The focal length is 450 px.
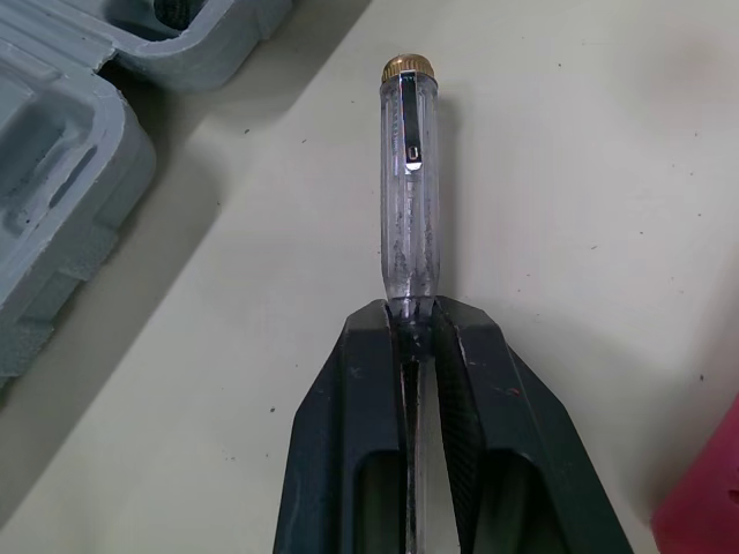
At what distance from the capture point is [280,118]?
0.109m

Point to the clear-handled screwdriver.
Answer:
(409,185)

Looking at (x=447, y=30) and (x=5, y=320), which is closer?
(x=5, y=320)

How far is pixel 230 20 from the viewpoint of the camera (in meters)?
0.099

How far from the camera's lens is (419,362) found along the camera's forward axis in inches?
3.73

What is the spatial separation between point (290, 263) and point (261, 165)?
0.025 metres

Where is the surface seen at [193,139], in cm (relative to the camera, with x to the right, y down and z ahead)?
(-4.3, -3.3, 10.8)

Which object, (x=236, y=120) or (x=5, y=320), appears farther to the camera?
(x=236, y=120)

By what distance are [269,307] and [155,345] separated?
0.027 m

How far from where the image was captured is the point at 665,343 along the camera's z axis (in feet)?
0.290

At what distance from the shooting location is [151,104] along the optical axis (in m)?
0.112

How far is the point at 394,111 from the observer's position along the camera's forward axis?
97mm

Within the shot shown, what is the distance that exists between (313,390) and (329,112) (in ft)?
0.223

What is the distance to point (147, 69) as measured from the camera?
0.340 ft

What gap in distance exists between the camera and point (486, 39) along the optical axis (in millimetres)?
109

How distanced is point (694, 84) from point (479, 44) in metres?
0.049

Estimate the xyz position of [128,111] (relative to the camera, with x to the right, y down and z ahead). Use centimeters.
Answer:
(-5.2, -3.5, 9.6)
